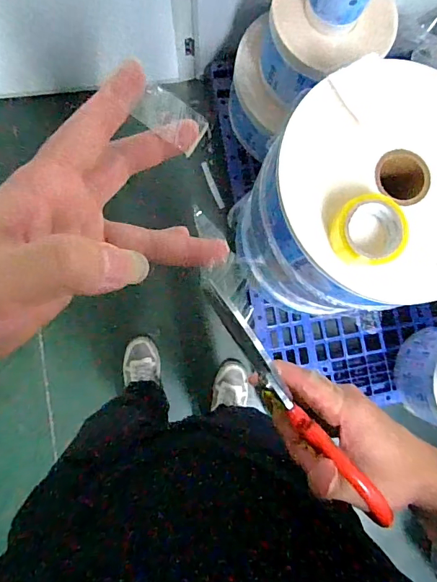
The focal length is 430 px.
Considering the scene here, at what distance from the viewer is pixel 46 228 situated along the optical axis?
0.193m

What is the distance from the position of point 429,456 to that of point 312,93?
1.782 feet

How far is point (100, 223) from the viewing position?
0.229 metres

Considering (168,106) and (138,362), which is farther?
(138,362)

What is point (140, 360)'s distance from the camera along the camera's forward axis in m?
1.293

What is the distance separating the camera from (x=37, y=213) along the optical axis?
188 mm

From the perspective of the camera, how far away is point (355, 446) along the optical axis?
29.4 centimetres

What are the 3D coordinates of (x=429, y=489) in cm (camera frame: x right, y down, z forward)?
(14.6, 13.6, 29.9)

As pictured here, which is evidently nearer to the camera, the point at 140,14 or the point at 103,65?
the point at 140,14

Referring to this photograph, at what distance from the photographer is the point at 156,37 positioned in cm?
116.0

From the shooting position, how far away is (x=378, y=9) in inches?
34.21

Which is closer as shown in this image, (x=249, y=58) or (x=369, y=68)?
(x=369, y=68)

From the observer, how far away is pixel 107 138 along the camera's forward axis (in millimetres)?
209

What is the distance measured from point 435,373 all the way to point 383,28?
0.783 meters

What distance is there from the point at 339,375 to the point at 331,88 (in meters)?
0.822

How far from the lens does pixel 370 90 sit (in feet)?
2.180

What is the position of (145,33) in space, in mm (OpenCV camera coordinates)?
(-197, -700, 1144)

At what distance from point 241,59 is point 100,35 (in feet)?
1.280

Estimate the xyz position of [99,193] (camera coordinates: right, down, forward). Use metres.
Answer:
(-0.060, -0.050, 0.223)

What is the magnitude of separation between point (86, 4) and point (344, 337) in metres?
1.110

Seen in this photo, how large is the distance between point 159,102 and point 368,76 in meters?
0.570

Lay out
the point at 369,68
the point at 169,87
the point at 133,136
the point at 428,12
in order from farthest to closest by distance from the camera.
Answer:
the point at 169,87, the point at 428,12, the point at 369,68, the point at 133,136

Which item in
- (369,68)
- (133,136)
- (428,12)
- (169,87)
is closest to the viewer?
(133,136)
